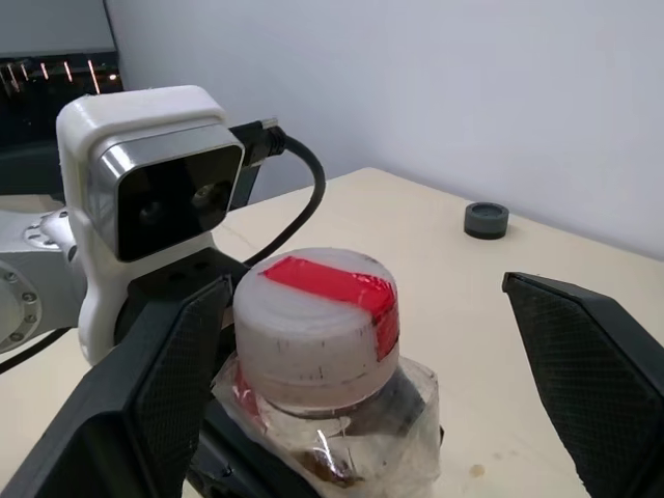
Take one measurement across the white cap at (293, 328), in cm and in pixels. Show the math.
True size ~ 3.7 cm
Opposite edges: (236, 330), (398, 326)
Size in pixels = sqrt((398 - 236)**2 + (330 - 326)**2) = 162 px
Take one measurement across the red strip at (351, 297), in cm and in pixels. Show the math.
True size ~ 3.1 cm
Opposite edges: (299, 258), (399, 332)
Size in pixels = sqrt((399 - 299)**2 + (332 - 258)**2) = 124 px
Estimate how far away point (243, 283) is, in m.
0.104
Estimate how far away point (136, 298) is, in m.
0.133
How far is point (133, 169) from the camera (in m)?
0.097
